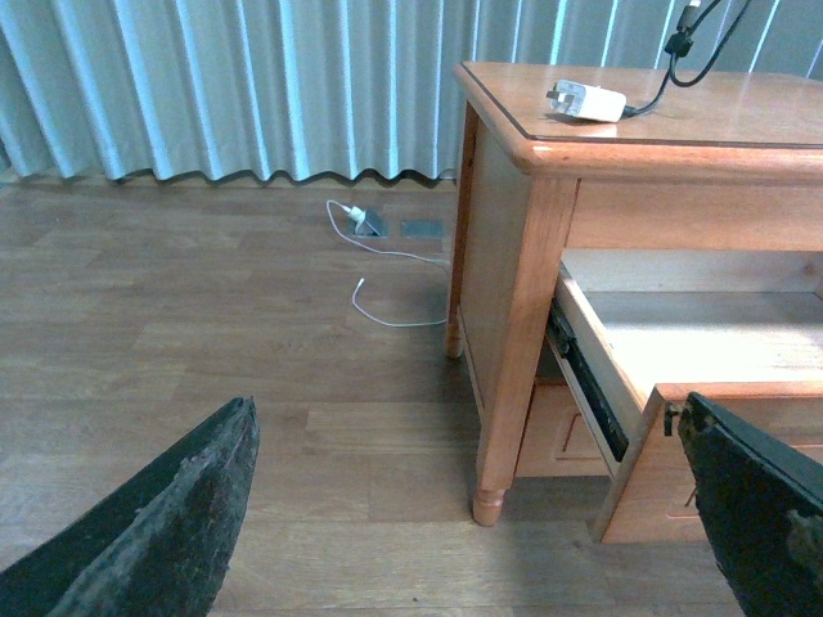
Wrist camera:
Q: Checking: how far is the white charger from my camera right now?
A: around 394 mm
